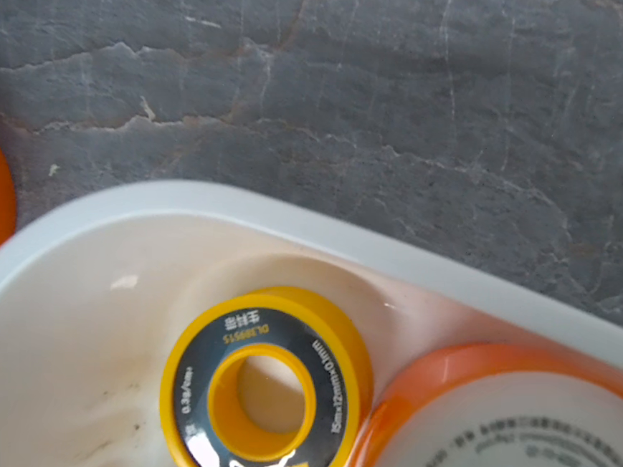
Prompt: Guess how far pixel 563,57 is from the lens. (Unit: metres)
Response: around 0.132 m

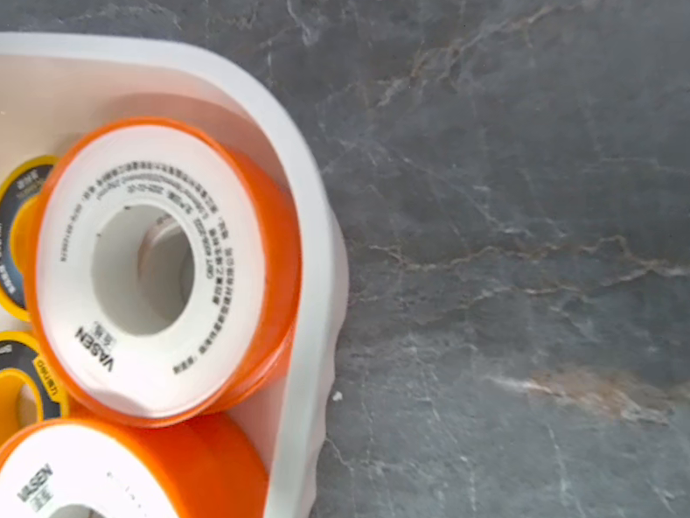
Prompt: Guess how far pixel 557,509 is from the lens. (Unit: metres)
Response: around 0.166 m

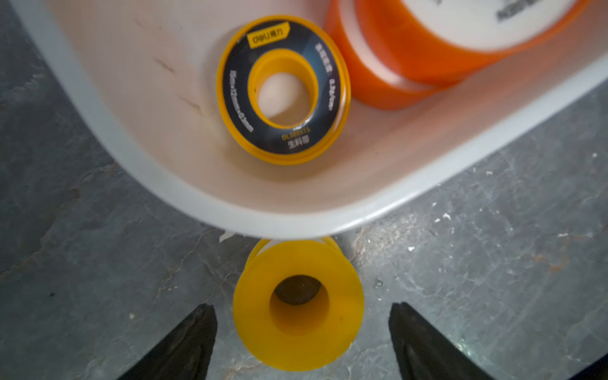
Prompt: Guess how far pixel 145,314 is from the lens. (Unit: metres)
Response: around 0.111 m

